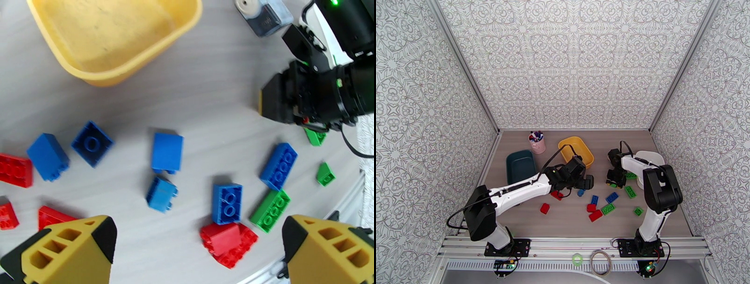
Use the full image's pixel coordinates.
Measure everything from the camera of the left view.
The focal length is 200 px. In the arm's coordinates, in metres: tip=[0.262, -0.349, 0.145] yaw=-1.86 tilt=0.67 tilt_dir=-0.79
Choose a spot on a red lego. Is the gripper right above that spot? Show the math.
Red lego: at (226, 240)
Where the gripper would land: (157, 195)
Error right in the picture ≈ 0.082 m
Error up in the picture ≈ -0.064 m
Picture right, in the arm's axes = (cos(yaw), sin(yaw)) = (cos(-1.86), sin(-1.86)) = (-0.285, -0.958)
Picture up, in the arm's axes = (-sin(yaw), cos(yaw)) = (0.958, -0.285)
Move = error right × picture right + error up × picture up = 0.082 × (-0.285, -0.958) + (-0.064) × (0.958, -0.285) = (-0.085, -0.060) m
New position = tip + move = (0.262, -0.349) + (-0.085, -0.060) = (0.177, -0.409) m
Length of the move = √((-0.085)² + (-0.060)²) = 0.104 m
Lined up (within 0.02 m)? 0.104 ≥ 0.02, so no
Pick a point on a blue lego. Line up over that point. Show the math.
Blue lego: at (227, 202)
Where the gripper would land: (157, 195)
Error right in the picture ≈ 0.085 m
Error up in the picture ≈ -0.016 m
Picture right, in the arm's axes = (cos(yaw), sin(yaw)) = (cos(-1.86), sin(-1.86)) = (-0.285, -0.958)
Picture up, in the arm's axes = (-sin(yaw), cos(yaw)) = (0.958, -0.285)
Move = error right × picture right + error up × picture up = 0.085 × (-0.285, -0.958) + (-0.016) × (0.958, -0.285) = (-0.040, -0.077) m
New position = tip + move = (0.262, -0.349) + (-0.040, -0.077) = (0.222, -0.426) m
Length of the move = √((-0.040)² + (-0.077)²) = 0.087 m
Lined up before the move (within 0.02 m)? 0.087 ≥ 0.02, so no
